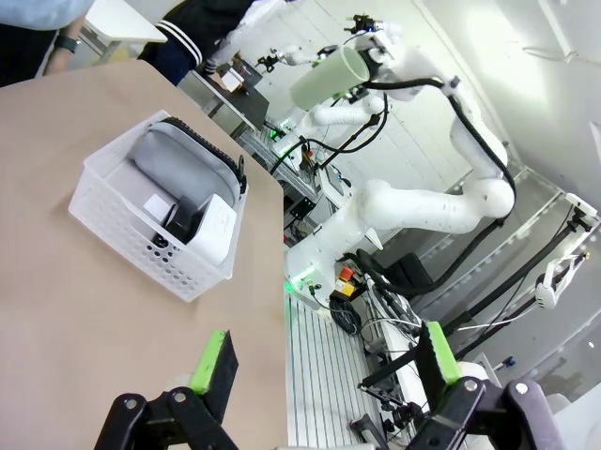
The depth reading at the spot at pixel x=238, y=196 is 22.1 inches.
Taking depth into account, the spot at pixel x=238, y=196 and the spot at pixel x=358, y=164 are 122.0 inches apart.
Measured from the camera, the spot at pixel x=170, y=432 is 3.7 inches away.
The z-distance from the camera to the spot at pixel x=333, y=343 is 38.9 inches.
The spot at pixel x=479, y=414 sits 3.7 inches from the camera.
